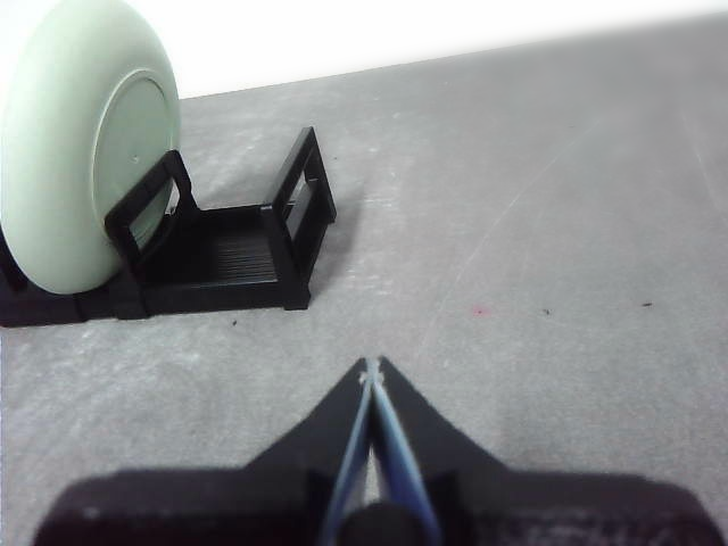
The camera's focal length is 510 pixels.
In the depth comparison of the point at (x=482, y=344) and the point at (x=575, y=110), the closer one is the point at (x=482, y=344).
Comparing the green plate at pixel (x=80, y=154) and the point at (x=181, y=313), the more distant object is the point at (x=181, y=313).
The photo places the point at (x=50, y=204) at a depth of 277 millimetres.
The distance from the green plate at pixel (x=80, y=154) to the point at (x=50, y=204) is 31 millimetres.
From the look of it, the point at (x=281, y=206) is 307 millimetres from the camera.
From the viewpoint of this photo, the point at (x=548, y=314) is 291 millimetres away.
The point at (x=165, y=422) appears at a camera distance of 280 millimetres.
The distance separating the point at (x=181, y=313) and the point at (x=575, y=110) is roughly 400 millimetres.
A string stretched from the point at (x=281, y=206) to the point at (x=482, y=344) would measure 142 millimetres.
